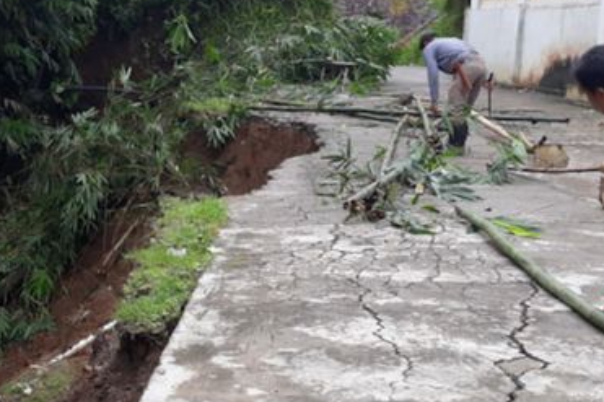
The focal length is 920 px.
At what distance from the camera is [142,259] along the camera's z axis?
5.62m

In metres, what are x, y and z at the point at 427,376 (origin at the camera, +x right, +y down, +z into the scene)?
(0.48, 0.68, 3.63)

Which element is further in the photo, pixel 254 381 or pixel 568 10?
pixel 568 10

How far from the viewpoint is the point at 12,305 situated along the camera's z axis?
8.07 metres

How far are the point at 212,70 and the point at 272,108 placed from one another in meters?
2.29

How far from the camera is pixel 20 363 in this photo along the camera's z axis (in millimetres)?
6943

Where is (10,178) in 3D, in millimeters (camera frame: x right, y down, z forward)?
(-3294, -260, 10194)

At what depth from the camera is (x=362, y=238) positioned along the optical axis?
19.9 ft

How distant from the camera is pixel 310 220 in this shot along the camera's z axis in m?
6.60

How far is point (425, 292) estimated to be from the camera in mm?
4830

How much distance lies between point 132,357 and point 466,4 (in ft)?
68.2

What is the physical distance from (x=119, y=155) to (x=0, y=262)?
1.52m

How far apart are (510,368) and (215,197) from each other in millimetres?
4438

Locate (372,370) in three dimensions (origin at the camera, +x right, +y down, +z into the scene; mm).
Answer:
(273, 670, 3675)

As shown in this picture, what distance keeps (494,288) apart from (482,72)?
5.37 metres

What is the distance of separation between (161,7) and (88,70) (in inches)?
63.0

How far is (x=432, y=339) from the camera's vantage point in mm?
4078

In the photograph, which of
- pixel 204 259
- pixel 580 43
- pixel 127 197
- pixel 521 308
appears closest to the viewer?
pixel 521 308

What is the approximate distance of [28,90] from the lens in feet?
38.1

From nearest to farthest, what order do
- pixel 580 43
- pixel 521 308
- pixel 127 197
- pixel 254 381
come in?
pixel 254 381, pixel 521 308, pixel 127 197, pixel 580 43

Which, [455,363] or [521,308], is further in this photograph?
[521,308]

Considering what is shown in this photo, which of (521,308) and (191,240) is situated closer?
(521,308)

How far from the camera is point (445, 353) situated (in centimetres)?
389
